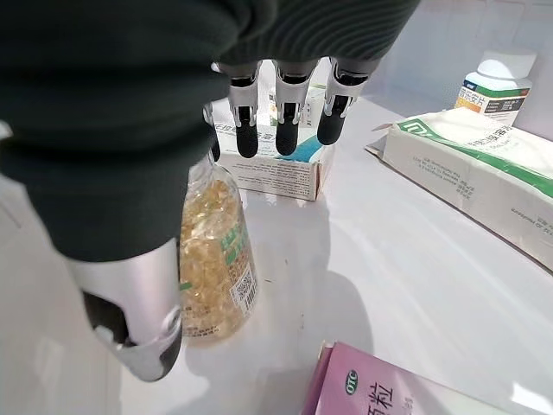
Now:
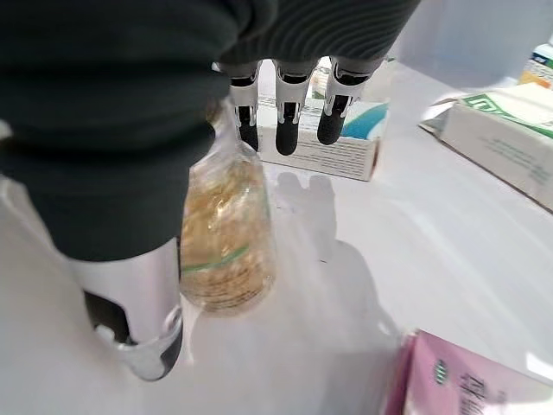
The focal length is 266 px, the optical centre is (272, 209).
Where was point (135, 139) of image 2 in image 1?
on the gripper
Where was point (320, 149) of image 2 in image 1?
[269, 172]
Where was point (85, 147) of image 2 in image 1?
on the gripper
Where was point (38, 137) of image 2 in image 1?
on the gripper
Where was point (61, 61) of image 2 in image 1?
on the gripper
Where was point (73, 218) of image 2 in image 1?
on the gripper
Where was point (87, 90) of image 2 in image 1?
on the gripper
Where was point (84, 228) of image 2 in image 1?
on the gripper
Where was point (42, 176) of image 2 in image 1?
on the gripper
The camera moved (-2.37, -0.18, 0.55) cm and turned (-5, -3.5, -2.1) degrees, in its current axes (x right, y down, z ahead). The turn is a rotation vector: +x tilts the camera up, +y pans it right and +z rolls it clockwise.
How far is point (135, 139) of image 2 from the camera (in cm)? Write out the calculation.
Match in image 1: it moves with the camera, so can't triangulate
Depth by eye ≈ 4.7 cm
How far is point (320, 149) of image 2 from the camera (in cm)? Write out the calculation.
Match in image 1: (269, 172)
Lens distortion: small
Without the rotation = (269, 172) rotated by (5, 3.5, 2.1) degrees = (287, 148)
Shift in x = 287 − 320 = -33 px
Pixels from centre = 287 − 272 = 15 px
Depth = (focal length × move right − pixels from centre × move ahead) / shift = (266 × (-2.37) − 15 × 0.55) / (-33) = (-630.42 − 8.25) / (-33) = -638.67 / (-33) = 19.4 cm
